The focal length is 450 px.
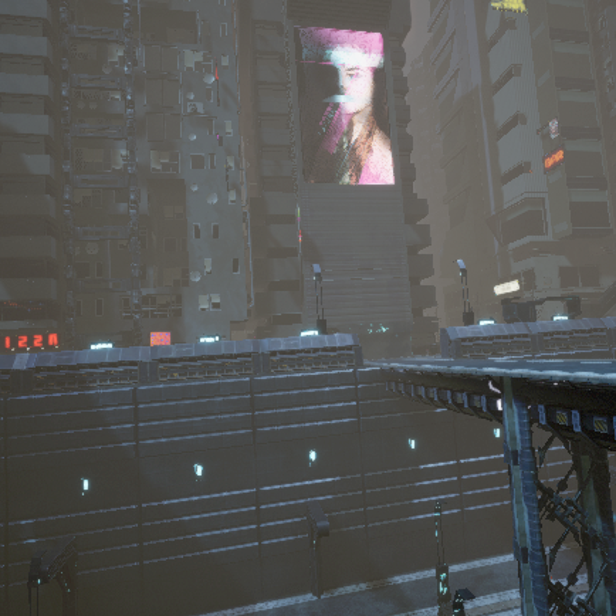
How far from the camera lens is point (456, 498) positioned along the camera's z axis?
26521mm

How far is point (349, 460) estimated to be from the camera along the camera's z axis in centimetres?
2605

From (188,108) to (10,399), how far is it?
26.7 meters

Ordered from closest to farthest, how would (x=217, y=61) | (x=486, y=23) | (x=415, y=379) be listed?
(x=415, y=379) < (x=217, y=61) < (x=486, y=23)

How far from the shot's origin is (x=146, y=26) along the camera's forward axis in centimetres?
4146

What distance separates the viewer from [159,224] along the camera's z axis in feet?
140

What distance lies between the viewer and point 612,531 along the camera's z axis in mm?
13422

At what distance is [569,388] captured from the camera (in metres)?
11.0

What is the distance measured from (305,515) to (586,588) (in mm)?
15064

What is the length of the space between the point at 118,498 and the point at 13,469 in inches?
201

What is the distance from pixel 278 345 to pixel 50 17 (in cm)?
3154

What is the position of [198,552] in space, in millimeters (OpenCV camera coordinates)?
(-5647, 12857, 24269)

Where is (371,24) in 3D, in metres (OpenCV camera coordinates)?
(5.92, -25.74, 41.18)

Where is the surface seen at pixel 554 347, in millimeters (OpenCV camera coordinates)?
(16622, 2643, 29230)

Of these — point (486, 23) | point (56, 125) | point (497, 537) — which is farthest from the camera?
point (486, 23)

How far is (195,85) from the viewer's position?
3986 centimetres

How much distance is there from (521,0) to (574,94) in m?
14.1

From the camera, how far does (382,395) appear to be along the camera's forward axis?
26.5 meters

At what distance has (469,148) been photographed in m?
63.9

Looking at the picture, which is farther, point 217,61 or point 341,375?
point 217,61

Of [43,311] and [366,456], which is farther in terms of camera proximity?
[43,311]

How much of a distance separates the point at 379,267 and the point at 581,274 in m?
29.3
